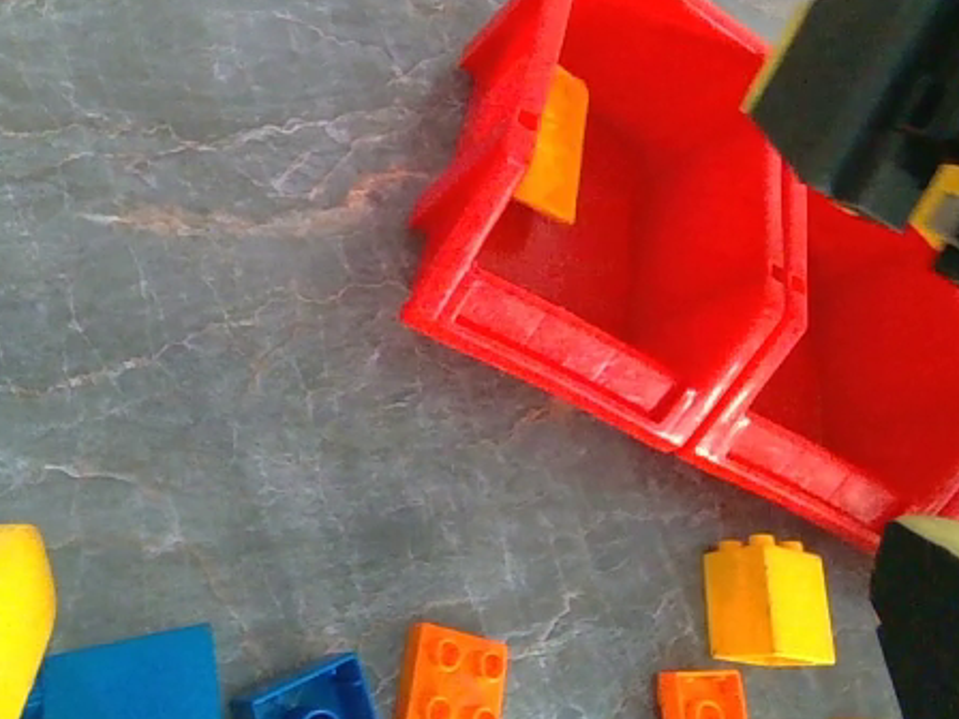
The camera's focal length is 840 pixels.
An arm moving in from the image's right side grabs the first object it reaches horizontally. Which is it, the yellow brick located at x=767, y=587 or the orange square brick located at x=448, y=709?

The yellow brick

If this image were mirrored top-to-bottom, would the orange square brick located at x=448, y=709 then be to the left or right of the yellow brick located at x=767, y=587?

Left

